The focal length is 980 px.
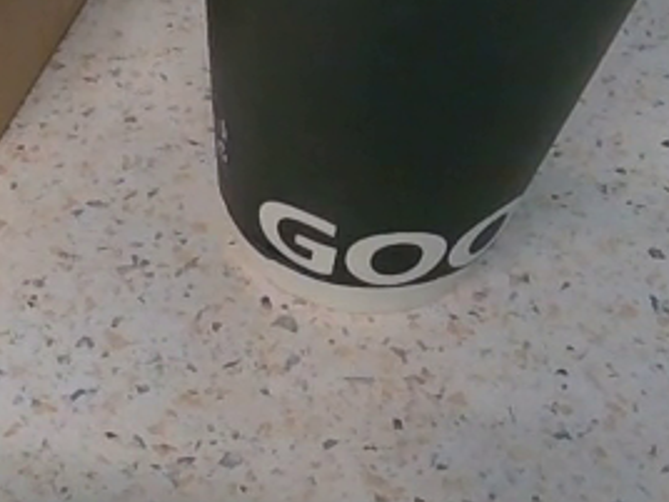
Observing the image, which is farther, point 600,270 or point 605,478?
point 600,270

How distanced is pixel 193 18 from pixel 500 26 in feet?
0.481

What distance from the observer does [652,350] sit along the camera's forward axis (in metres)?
0.222

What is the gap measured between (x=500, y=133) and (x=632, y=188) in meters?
0.093

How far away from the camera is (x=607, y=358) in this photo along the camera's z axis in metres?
0.220

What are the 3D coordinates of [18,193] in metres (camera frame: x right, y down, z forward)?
(-0.075, -0.014, 0.226)

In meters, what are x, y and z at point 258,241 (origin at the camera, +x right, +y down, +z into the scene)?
(-0.017, -0.002, 0.211)

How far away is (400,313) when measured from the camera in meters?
0.220

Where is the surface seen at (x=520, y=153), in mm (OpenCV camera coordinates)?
(33, -17, 184)

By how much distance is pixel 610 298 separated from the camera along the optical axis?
0.756 ft

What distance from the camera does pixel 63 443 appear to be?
0.608 feet

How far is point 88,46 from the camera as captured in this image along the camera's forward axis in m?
0.263

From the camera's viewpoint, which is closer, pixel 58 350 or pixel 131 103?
pixel 58 350

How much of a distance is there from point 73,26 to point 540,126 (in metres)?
0.146

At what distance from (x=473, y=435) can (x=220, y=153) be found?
0.257 feet

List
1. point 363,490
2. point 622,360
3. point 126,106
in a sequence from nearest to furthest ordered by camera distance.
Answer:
point 363,490
point 622,360
point 126,106

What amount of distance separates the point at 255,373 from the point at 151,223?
47 millimetres

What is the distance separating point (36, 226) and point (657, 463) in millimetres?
141

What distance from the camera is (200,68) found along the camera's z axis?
0.867 ft

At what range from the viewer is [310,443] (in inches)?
7.65

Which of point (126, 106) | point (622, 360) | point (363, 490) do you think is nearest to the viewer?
point (363, 490)

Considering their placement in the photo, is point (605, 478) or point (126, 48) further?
point (126, 48)

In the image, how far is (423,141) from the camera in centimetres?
17.1
